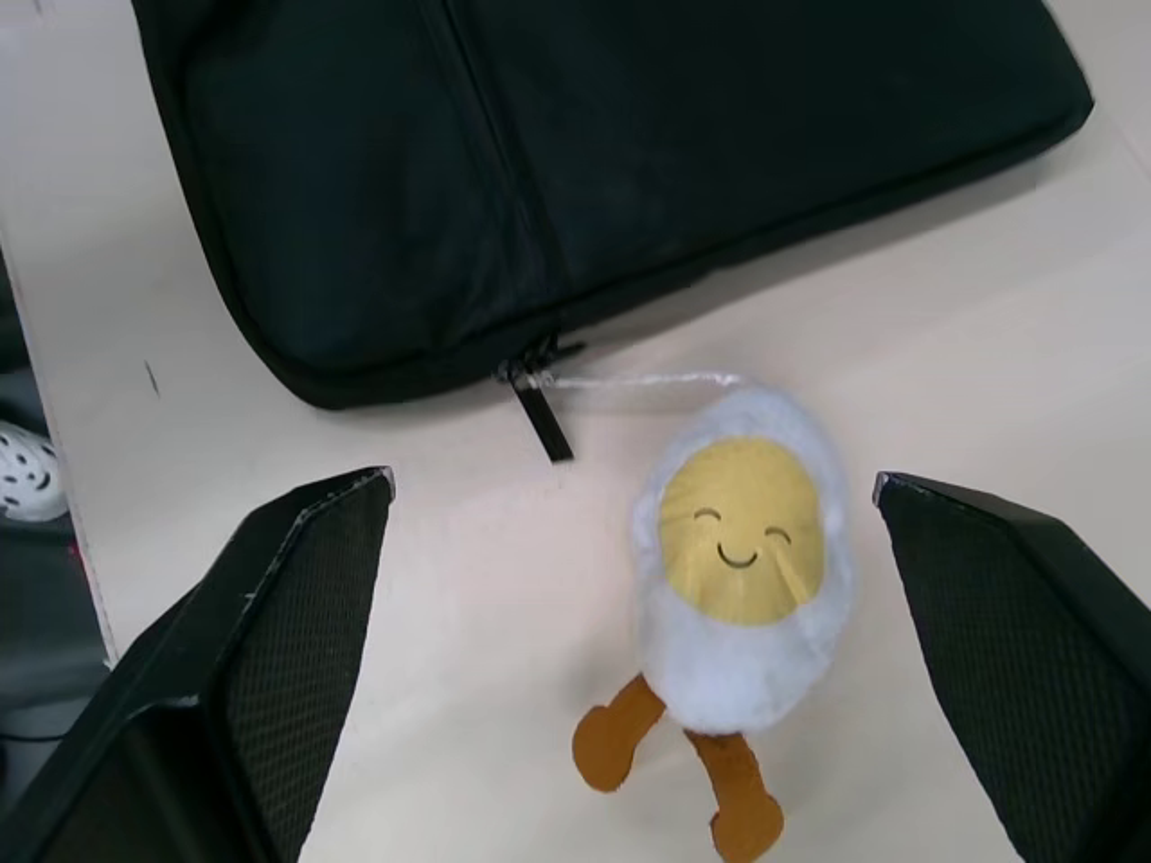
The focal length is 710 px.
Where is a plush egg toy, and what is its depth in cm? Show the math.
Position in the image: (741, 511)
Opposite edges: (638, 591), (832, 651)
Size in the image = sqrt((832 - 638)**2 + (651 - 591)**2) = 203 px
Real size ~ 4.8 cm
Distance = focal length * real size / size in the image = 710 * 4.8 / 203 = 16.8 cm
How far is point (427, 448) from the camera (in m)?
0.21
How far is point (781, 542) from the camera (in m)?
0.17
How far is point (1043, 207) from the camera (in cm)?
24.9
